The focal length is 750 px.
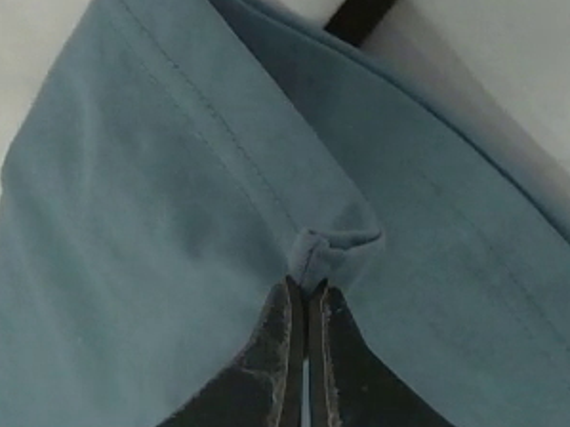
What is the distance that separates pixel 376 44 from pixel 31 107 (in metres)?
0.11

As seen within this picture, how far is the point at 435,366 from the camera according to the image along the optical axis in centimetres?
20.8

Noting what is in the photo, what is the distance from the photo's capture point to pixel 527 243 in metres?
0.19

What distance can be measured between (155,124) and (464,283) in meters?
0.10

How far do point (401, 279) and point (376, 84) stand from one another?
0.176 ft

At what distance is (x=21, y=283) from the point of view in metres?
0.28

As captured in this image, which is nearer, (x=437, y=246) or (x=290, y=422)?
(x=290, y=422)

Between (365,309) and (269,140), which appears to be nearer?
(269,140)

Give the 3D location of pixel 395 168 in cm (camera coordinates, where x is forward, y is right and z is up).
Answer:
(20.2, 3.0, 1.2)

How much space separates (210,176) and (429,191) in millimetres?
59

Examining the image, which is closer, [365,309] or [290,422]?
[290,422]

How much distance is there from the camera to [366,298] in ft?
0.69

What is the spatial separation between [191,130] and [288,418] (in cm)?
12.6

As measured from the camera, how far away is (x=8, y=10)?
0.797 ft

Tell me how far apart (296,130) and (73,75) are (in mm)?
77

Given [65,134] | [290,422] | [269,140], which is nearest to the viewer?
[290,422]

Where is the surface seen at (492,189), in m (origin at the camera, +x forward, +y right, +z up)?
(0.195, 0.055, 0.006)

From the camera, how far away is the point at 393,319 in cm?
20.8

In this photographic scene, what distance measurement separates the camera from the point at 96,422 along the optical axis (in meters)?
0.28

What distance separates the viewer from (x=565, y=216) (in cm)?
19.3

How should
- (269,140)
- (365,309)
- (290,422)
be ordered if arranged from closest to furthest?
(290,422) < (269,140) < (365,309)

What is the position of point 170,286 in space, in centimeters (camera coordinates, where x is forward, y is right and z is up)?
(22.4, -3.4, -2.2)

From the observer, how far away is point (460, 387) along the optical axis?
207 millimetres
